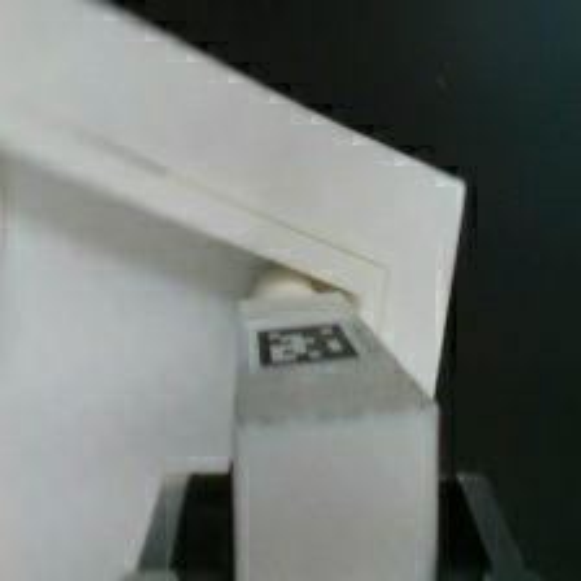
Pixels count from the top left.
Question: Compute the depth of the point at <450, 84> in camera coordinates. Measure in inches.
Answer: Approximately 6.1 inches.

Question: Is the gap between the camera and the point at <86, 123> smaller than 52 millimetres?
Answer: No

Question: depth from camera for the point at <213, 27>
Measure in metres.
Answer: The camera is 0.143 metres from the point at <213, 27>.

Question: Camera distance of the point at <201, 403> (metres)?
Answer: The camera is 0.151 metres from the point at <201, 403>.

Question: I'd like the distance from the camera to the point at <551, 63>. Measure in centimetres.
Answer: It's about 15.8 centimetres away.

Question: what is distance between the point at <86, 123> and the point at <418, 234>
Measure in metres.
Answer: Best guess: 0.099 metres.

